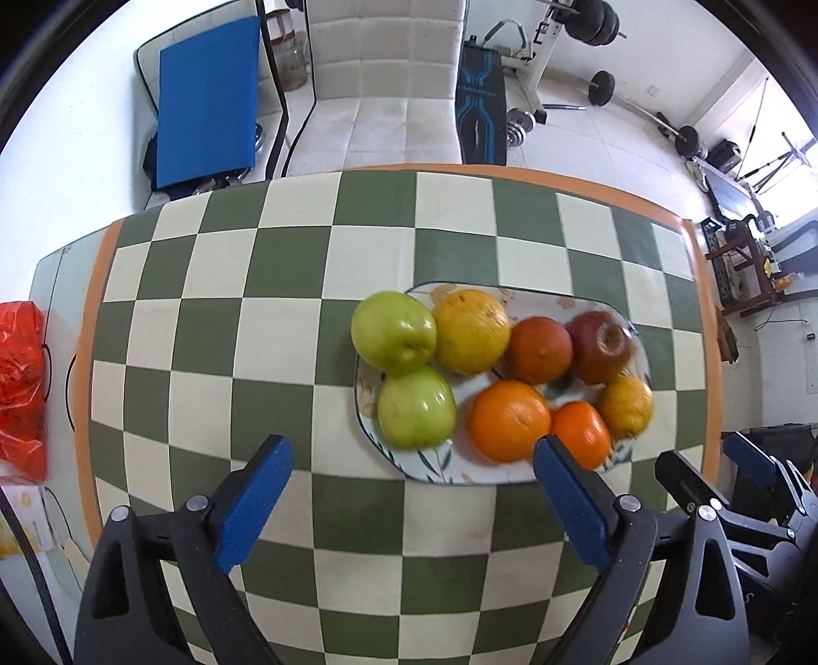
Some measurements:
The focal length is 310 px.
Estimate how far from the lens the green apple @ [393, 331] is. No need to be exact.
Answer:
About 186 mm.
What's the actual width across the green apple @ [393, 331]? No need to be exact.
Answer:
Probably around 57 mm.
